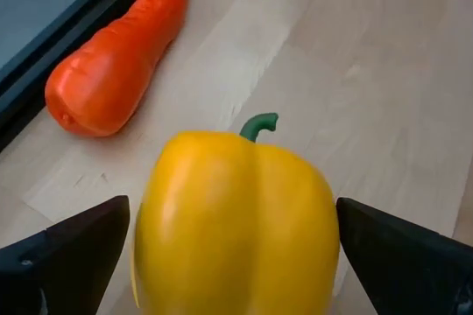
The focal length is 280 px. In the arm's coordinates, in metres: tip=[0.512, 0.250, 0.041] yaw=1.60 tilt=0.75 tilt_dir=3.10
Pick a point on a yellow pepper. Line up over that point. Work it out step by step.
Yellow pepper: pixel (236, 248)
Going straight down, the gripper lands at: (234, 209)
Gap right in the picture ≈ -0.003 m
Gap up in the picture ≈ -0.017 m
Picture right, in the arm's axes = (cos(yaw), sin(yaw)) = (cos(1.60), sin(1.60)) = (-0.029, 1.000)
Picture up, in the arm's axes = (-sin(yaw), cos(yaw)) = (-1.000, -0.029)
Move = gap right × picture right + gap up × picture up = -0.003 × (-0.029, 1.000) + (-0.017) × (-1.000, -0.029) = (0.017, -0.003) m
Target = tip + move = (0.512, 0.250) + (0.017, -0.003) = (0.529, 0.247) m
Length of the move = √(0.017² + (-0.003)²) = 0.017 m
Lined up before the move (within 0.02 m)? 0.017 < 0.02, so yes
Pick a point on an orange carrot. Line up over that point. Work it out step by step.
Orange carrot: pixel (99, 79)
Going straight down, the gripper lands at: (234, 209)
Gap right in the picture ≈ -0.062 m
Gap up in the picture ≈ 0.064 m
Picture right, in the arm's axes = (cos(yaw), sin(yaw)) = (cos(1.60), sin(1.60)) = (-0.029, 1.000)
Picture up, in the arm's axes = (-sin(yaw), cos(yaw)) = (-1.000, -0.029)
Move = gap right × picture right + gap up × picture up = -0.062 × (-0.029, 1.000) + 0.064 × (-1.000, -0.029) = (-0.062, -0.064) m
Target = tip + move = (0.512, 0.250) + (-0.062, -0.064) = (0.450, 0.186) m
Length of the move = √((-0.062)² + (-0.064)²) = 0.089 m
Lined up before the move (within 0.02 m)? 0.089 ≥ 0.02, so no
